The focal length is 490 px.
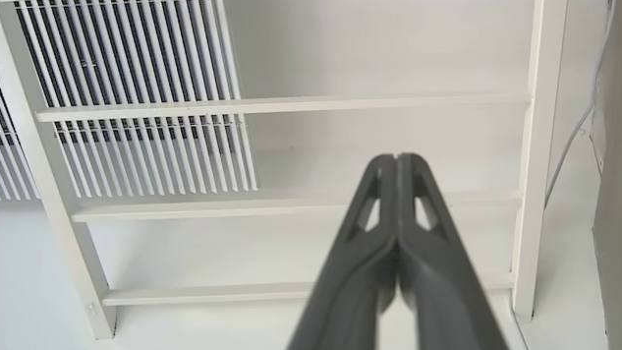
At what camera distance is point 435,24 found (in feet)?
2.991

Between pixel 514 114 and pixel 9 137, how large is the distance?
1068mm

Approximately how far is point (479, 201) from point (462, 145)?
0.771ft

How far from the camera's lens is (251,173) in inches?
36.77

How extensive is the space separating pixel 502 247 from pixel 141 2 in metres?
0.798

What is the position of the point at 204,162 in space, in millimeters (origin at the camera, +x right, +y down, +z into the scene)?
(-191, -24, 930)

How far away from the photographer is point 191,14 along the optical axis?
773 millimetres

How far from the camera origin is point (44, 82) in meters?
0.869

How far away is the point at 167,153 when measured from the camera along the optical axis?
2.998 feet

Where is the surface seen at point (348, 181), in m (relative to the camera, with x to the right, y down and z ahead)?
(0.084, 0.014, 1.050)

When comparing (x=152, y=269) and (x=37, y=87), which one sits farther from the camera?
(x=152, y=269)

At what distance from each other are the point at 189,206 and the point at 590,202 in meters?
0.806

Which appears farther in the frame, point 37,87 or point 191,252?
point 191,252

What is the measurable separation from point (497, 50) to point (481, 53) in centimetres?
3.2

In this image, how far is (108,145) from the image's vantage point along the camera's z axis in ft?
3.052

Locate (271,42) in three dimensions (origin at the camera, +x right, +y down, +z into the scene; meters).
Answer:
(-0.077, -0.269, 0.979)

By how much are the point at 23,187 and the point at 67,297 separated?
27.0 cm

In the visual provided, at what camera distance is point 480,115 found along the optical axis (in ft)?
3.216

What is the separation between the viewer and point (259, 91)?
103.5 cm

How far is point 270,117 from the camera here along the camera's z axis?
3.434ft
